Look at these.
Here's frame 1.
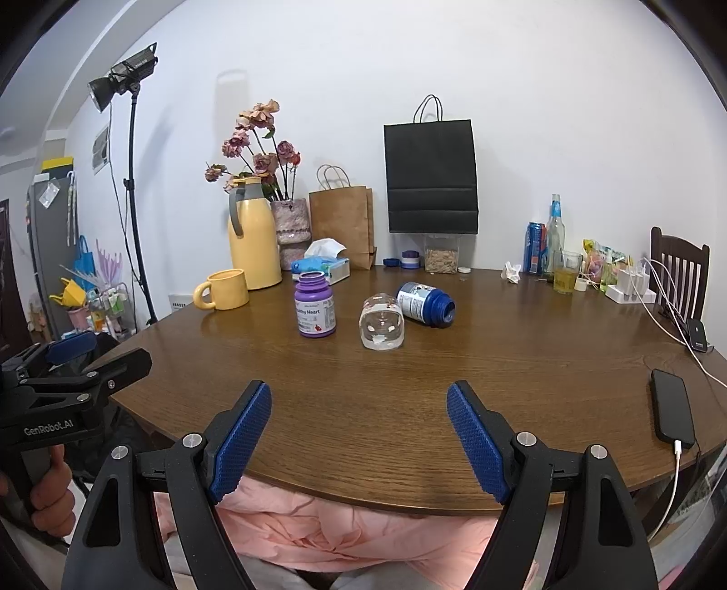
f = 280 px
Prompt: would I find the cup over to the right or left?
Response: Right.

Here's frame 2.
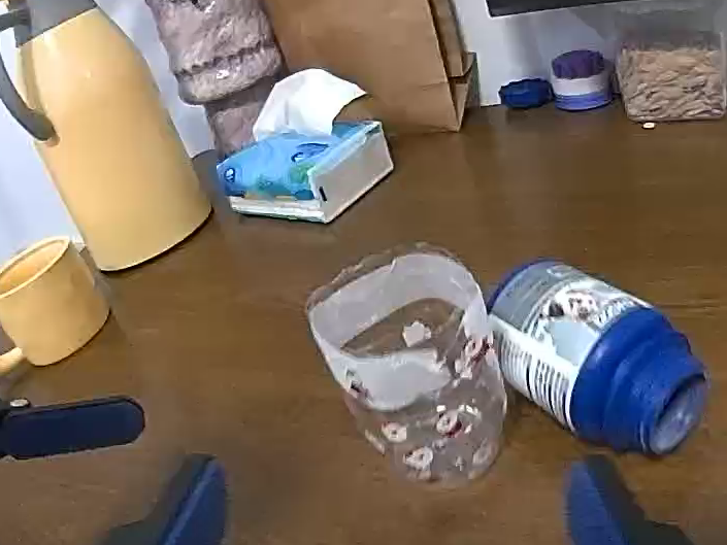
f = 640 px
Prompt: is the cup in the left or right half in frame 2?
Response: Left.

